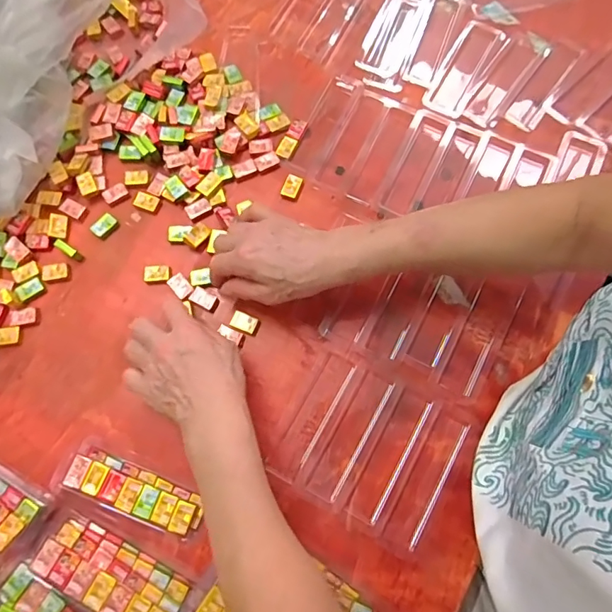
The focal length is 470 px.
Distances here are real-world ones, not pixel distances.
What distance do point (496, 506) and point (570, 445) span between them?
88 millimetres

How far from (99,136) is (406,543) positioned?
0.516 meters

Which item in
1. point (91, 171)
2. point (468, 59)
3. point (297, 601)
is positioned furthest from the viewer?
point (468, 59)

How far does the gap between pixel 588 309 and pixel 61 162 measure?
1.735ft

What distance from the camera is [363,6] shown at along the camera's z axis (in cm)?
56.8

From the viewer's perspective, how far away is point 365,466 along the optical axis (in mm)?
426

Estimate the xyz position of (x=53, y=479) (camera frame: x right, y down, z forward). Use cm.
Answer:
(-22.6, 15.5, 41.6)

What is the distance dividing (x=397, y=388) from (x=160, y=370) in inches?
8.50

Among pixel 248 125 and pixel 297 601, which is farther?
pixel 248 125

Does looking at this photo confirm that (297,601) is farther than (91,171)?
No

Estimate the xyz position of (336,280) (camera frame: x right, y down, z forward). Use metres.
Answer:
(0.026, -0.022, 0.404)

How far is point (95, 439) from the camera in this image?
432 mm

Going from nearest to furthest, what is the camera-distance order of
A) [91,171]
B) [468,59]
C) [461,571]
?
[461,571] → [91,171] → [468,59]

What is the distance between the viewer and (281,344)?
461mm

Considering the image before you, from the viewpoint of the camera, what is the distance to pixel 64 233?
1.610 feet

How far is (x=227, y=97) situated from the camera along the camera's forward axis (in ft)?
1.755

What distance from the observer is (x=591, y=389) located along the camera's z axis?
303 mm

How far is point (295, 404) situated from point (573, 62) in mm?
509

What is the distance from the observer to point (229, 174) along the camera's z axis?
50.9 centimetres

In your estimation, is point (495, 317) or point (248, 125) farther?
point (248, 125)

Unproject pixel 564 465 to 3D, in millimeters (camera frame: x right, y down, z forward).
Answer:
(155, 95, 278)

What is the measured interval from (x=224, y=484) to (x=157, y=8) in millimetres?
562

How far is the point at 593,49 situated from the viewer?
1.804 ft
